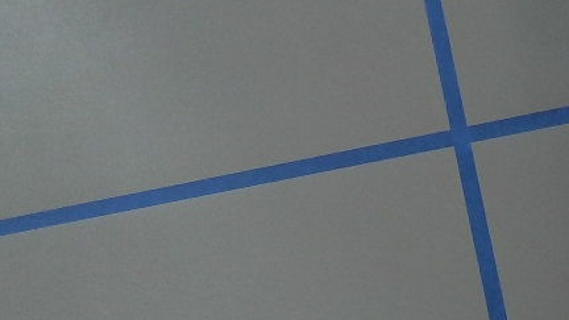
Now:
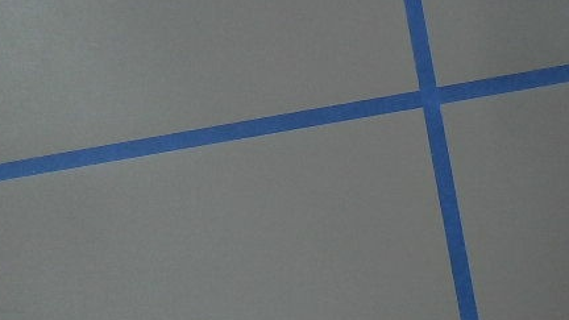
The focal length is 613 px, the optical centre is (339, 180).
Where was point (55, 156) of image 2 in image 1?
[106, 201]
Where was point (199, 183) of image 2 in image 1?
[240, 224]
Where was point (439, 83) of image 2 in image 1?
[469, 122]
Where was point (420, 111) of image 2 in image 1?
[452, 150]
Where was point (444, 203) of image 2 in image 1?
[478, 239]
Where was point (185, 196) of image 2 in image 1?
[227, 237]
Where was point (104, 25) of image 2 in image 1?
[149, 76]
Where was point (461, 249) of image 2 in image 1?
[496, 284]
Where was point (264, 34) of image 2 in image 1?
[299, 80]
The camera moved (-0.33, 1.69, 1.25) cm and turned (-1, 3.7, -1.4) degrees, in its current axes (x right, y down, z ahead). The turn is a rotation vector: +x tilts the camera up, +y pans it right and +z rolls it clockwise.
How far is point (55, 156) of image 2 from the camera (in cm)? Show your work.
Match in image 1: (106, 201)
Lens distortion: small
Without the rotation = (106, 201) rotated by (1, -3.7, 1.4) degrees = (59, 184)
Disparity in y = 184 - 156 = 28 px
Pixels from centre = 184 - 180 = 4 px
Depth = (focal length * move down - pixels from centre * move ahead) / disparity = (613 * 1.69 - 4 * 1.25) / 28 = (1035.97 - 5) / 28 = 1030.97 / 28 = 36.8 cm
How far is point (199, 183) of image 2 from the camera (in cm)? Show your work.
Match in image 1: (240, 224)
Lens distortion: small
Without the rotation = (240, 224) rotated by (1, -3.7, 1.4) degrees = (198, 211)
Disparity in y = 211 - 183 = 28 px
Pixels from centre = 211 - 180 = 31 px
Depth = (focal length * move down - pixels from centre * move ahead) / disparity = (613 * 1.69 - 31 * 1.25) / 28 = (1035.97 - 38.75) / 28 = 997.22 / 28 = 35.6 cm
